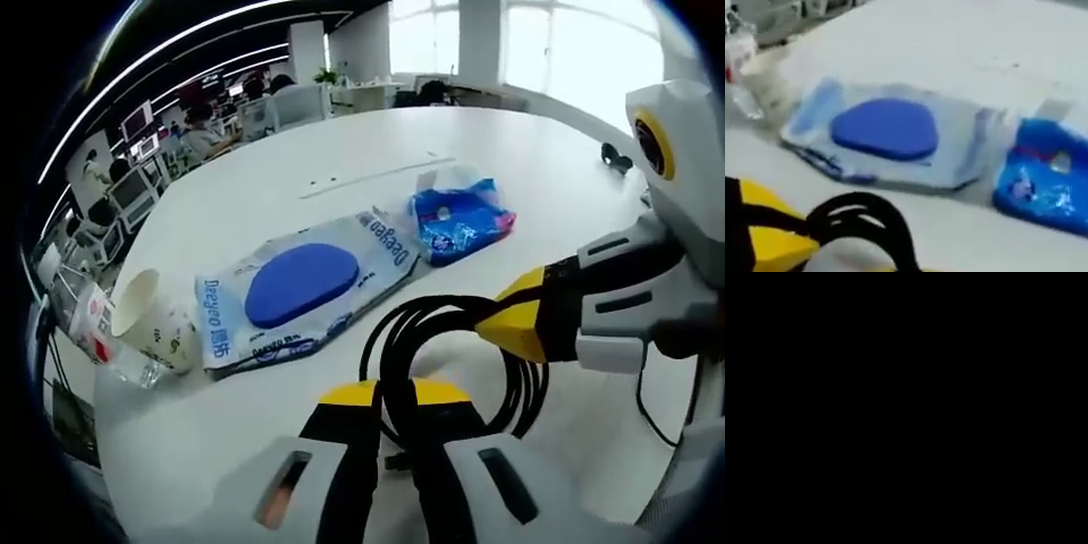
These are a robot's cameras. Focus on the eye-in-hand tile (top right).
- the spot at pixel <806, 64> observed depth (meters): 0.434
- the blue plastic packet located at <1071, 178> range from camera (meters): 0.170
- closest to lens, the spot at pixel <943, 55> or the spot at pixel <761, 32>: spot at pixel <943, 55>
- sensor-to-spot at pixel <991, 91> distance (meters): 0.296
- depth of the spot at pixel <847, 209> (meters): 0.149
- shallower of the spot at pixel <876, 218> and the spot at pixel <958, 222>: spot at pixel <876, 218>
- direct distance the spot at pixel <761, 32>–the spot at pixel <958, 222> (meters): 2.281
